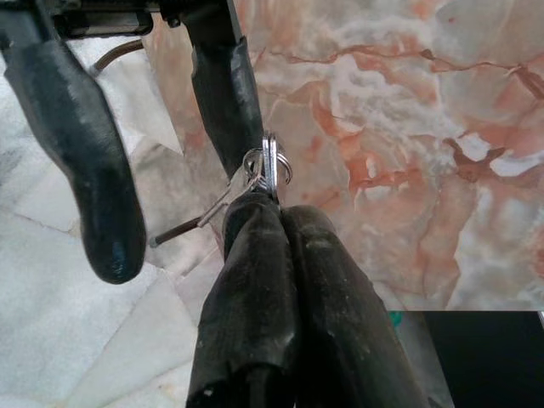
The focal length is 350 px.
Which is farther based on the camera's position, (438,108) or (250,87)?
(438,108)

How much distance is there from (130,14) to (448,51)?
0.293 meters

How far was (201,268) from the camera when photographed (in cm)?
89.0

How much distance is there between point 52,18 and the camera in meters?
0.093

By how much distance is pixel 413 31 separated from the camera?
0.326 m

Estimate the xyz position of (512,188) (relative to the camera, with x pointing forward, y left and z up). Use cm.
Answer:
(30.1, -21.7, 0.8)

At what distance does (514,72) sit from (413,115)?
0.089m

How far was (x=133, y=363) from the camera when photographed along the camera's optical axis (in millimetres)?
760

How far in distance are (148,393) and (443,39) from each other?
85.1cm

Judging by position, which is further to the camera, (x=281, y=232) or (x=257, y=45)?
(x=257, y=45)

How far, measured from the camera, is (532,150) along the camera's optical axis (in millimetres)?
284

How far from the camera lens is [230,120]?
0.142m

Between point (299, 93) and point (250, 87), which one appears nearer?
point (250, 87)

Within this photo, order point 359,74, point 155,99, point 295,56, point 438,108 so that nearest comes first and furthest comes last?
point 438,108 → point 359,74 → point 295,56 → point 155,99

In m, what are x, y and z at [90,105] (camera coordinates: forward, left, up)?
(0.093, 0.048, 0.025)

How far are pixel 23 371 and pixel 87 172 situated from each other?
79.1 centimetres

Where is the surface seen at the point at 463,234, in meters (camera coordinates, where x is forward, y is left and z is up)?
(0.341, -0.196, -0.037)

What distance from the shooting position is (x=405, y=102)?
34.8cm

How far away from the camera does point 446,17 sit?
0.996 feet

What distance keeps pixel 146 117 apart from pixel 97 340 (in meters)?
0.552

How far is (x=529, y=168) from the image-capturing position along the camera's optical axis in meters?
0.289

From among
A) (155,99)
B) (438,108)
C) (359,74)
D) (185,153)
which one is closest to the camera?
(438,108)

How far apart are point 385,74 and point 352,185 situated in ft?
0.435
